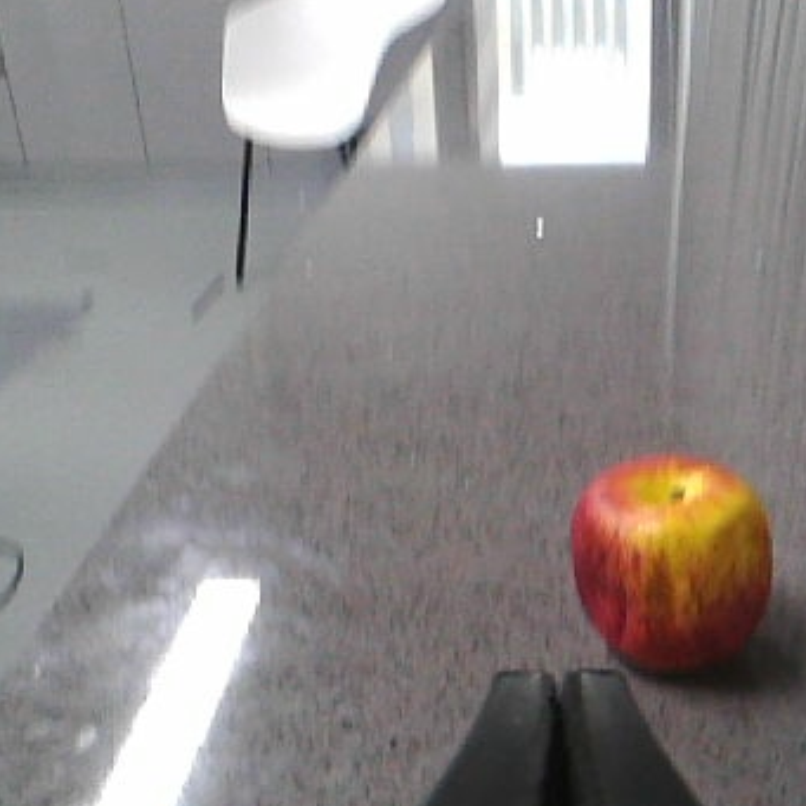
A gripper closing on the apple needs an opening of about 2.8 inches.
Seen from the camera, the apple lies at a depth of 15.4 inches.
